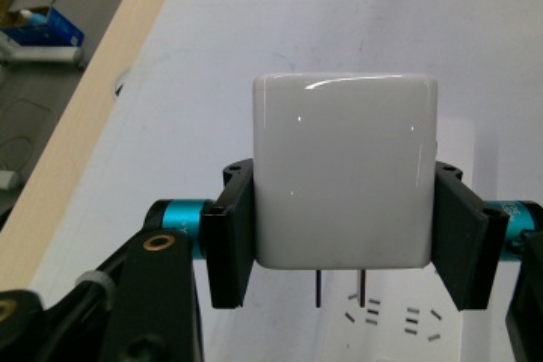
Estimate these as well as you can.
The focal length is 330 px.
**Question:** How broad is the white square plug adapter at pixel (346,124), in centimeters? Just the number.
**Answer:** 4.9

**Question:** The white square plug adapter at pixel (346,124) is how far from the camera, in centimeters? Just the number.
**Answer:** 8.7

